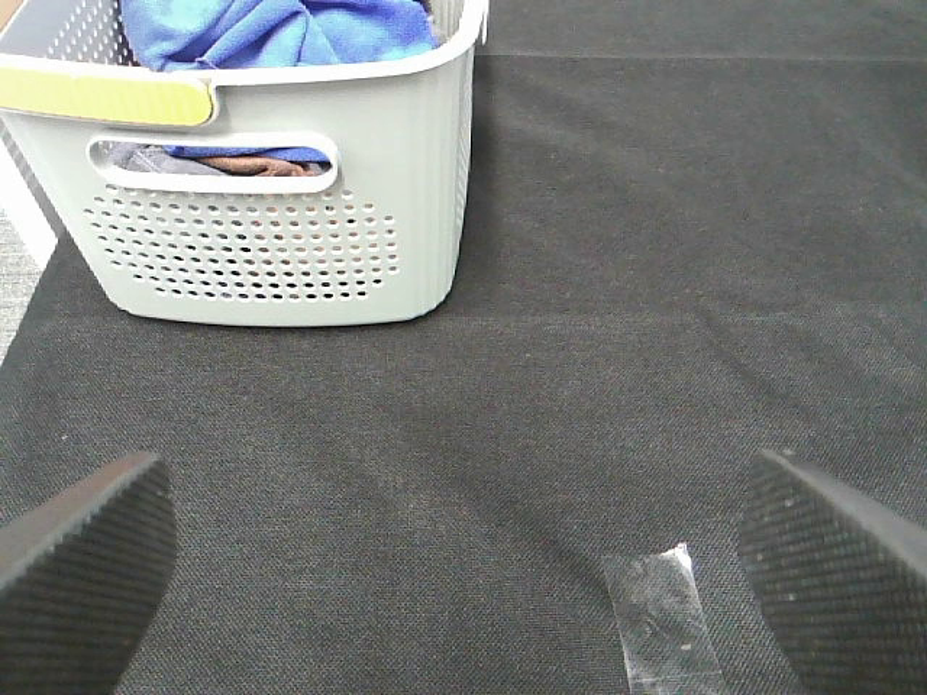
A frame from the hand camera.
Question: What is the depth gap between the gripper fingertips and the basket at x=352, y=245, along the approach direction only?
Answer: Roughly 29.3 cm.

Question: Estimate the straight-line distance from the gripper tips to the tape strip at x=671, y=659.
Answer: Roughly 27.2 cm.

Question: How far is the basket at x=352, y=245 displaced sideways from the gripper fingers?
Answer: Left: 5.7 cm.

